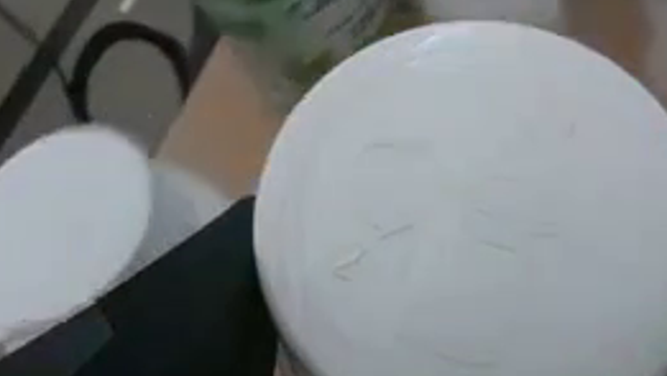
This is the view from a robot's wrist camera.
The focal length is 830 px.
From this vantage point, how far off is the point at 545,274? about 0.082 metres
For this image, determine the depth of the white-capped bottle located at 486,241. about 0.084 metres
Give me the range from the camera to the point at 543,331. about 0.080 metres
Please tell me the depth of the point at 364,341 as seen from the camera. about 0.082 metres
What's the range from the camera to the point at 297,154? about 0.092 metres
